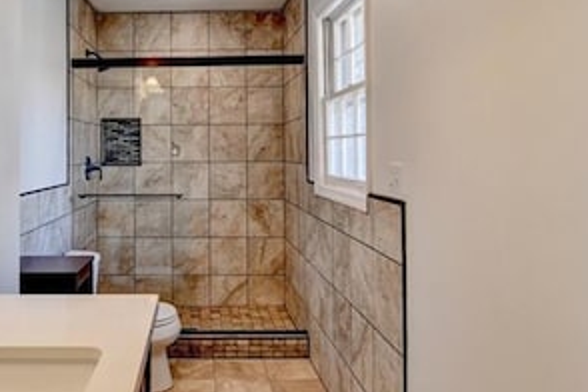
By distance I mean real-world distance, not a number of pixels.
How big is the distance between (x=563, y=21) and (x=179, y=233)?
3.27 meters

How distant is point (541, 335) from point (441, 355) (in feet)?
1.58

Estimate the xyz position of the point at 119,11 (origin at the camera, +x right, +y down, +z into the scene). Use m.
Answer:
(-1.37, -1.44, 3.65)

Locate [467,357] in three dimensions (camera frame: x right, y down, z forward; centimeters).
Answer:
(42, 40, 146)

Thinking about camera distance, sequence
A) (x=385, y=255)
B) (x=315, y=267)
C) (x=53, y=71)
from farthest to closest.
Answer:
1. (x=315, y=267)
2. (x=53, y=71)
3. (x=385, y=255)

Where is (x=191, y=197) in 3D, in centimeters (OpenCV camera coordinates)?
(-83, 0, 392)

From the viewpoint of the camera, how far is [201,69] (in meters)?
3.83

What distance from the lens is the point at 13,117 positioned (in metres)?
1.59

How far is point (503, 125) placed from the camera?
4.09 feet

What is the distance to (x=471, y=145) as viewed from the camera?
1381 mm

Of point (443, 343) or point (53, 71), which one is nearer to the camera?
point (443, 343)

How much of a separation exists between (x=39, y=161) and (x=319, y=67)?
1.66 m

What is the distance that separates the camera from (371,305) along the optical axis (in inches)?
85.4

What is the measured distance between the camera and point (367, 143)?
6.94 ft

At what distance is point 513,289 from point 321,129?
1.84 m

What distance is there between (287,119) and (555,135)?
9.27 ft

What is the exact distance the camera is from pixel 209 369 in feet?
10.2

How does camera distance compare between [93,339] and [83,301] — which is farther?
[83,301]

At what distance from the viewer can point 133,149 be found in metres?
3.79

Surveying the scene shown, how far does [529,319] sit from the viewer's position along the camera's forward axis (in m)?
1.20

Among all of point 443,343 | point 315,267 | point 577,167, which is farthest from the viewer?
point 315,267

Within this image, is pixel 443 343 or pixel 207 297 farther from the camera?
pixel 207 297

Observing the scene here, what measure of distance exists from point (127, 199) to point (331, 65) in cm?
193
